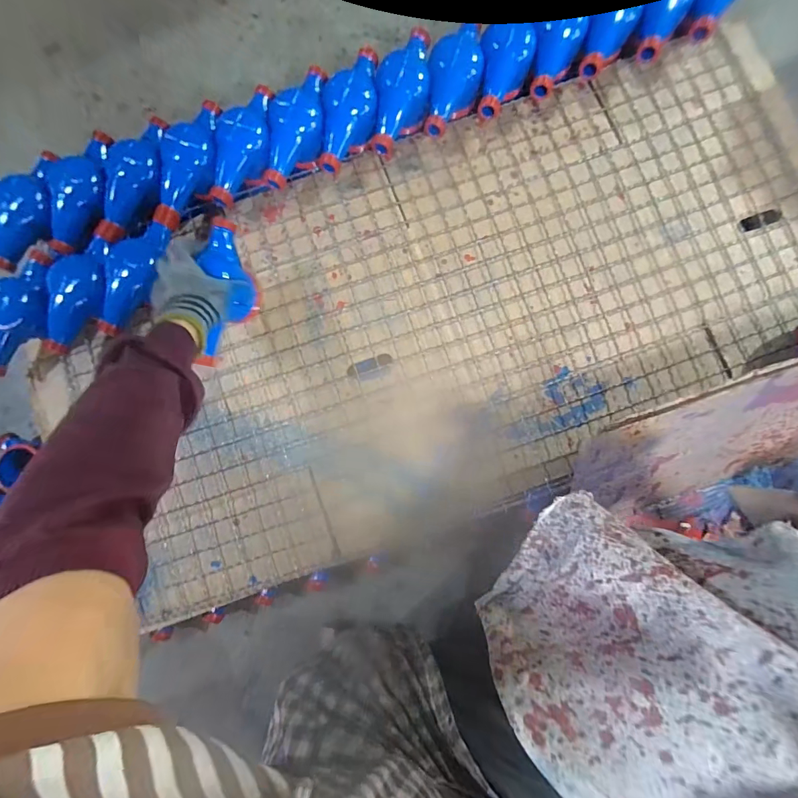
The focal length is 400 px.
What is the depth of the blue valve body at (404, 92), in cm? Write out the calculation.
Endpoints: (422, 30), (379, 153)
True size ≈ 19.9 cm
Size in pixels = √((422 - 379)² + (153 - 30)²) = 130 px
Depth = focal length × true size / size in pixels = 400 × 19.9 / 130 = 61.2 cm
